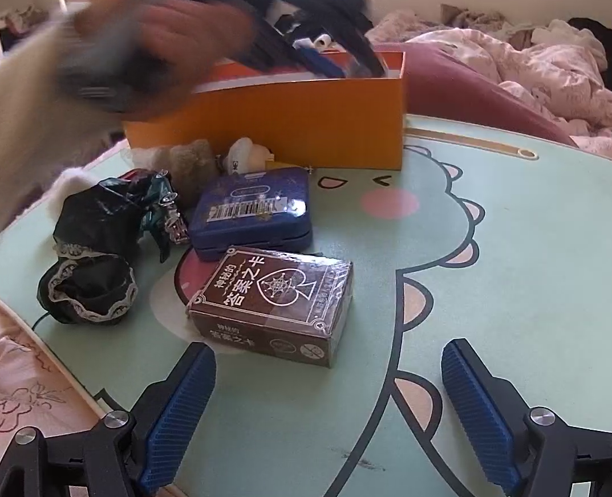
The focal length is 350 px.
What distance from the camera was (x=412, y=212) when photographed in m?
0.194

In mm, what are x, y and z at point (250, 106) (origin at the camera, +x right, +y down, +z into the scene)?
(-40, -99, 229)

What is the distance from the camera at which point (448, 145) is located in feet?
0.852

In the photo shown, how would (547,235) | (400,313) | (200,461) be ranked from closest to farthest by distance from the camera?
(200,461) → (400,313) → (547,235)

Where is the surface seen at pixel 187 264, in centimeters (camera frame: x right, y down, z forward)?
(-6.6, 0.9, 18.8)

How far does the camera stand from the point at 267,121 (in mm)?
235

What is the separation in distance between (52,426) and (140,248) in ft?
0.417

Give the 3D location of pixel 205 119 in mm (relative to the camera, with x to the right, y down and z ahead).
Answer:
(-76, -96, 243)

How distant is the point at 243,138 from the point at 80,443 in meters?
0.208

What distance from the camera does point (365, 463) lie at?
0.093m

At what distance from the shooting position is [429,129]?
0.292 m

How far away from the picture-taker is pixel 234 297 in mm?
134

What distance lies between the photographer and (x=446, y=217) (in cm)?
18.7

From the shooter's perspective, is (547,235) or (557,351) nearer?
(557,351)

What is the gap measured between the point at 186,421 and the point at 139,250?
0.488ft

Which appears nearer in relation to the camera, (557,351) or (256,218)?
(557,351)

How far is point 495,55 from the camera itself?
0.517 meters

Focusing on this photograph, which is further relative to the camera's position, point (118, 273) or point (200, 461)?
point (118, 273)

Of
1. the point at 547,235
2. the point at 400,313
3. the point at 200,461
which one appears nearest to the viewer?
the point at 200,461

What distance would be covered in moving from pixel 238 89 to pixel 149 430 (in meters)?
0.216

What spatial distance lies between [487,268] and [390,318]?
0.057m

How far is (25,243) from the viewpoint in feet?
0.849

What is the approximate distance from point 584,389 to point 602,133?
2.027 ft
